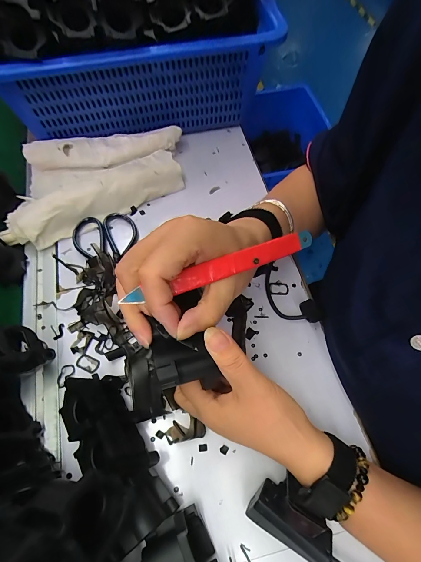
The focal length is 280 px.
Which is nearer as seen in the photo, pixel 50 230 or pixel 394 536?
pixel 394 536

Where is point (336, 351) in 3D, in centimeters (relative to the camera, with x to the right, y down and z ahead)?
(13.1, 7.7, 27.5)

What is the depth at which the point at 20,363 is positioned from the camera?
0.263 metres

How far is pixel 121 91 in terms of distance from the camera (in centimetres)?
44.1

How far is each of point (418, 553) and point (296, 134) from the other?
1502 mm

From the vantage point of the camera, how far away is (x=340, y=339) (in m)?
0.261

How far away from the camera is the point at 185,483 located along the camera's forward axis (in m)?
0.231

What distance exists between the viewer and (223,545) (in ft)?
0.656

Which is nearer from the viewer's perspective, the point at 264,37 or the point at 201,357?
the point at 201,357

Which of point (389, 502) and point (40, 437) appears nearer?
point (389, 502)

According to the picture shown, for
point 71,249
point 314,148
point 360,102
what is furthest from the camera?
point 71,249

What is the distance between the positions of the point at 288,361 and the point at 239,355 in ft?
0.431

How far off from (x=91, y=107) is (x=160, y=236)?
1.082ft

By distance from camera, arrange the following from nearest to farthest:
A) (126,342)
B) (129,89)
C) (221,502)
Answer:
(221,502)
(126,342)
(129,89)

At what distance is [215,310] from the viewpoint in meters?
0.204

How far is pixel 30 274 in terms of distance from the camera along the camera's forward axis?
0.379m

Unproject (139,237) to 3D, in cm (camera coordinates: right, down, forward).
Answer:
(-9.7, -4.8, 41.3)

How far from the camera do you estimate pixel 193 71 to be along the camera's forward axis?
436 mm

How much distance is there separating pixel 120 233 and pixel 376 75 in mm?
311

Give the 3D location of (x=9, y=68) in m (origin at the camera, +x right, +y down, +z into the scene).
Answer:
(-0.217, -0.217, 0.377)

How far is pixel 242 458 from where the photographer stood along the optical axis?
9.47 inches

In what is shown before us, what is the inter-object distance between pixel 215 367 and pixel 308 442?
9.0cm

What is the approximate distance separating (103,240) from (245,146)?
274 mm
